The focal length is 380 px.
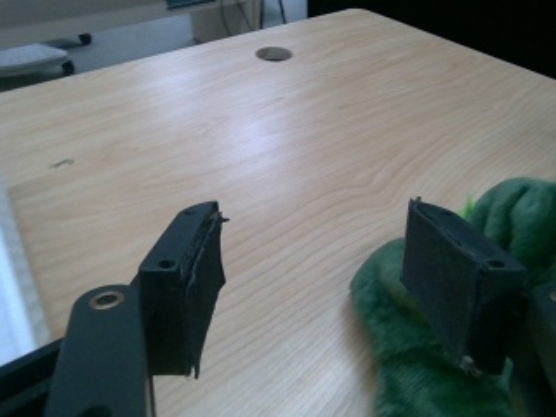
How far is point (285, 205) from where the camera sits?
29.8cm

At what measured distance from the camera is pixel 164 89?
0.429m

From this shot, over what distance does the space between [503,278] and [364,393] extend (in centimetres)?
15.1

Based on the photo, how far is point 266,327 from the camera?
0.223 metres

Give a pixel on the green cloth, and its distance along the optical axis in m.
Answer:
(548, 226), 0.156 m

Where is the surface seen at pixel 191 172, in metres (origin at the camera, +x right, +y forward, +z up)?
(-0.074, 0.324, 0.031)

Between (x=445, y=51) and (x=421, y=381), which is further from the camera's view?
(x=445, y=51)

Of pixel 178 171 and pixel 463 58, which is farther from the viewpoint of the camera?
pixel 463 58

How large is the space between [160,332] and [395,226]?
9.38 inches

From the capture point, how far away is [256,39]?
1.792 ft

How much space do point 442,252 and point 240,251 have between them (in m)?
0.191

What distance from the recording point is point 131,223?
27.9 cm

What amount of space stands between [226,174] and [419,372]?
0.692ft

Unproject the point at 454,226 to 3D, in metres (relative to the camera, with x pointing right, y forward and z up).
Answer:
(0.040, 0.087, -0.004)

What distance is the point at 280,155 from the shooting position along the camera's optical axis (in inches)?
13.57

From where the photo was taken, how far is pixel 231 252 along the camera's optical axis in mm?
262

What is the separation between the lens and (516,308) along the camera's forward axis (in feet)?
0.233

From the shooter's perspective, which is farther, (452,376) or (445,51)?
(445,51)
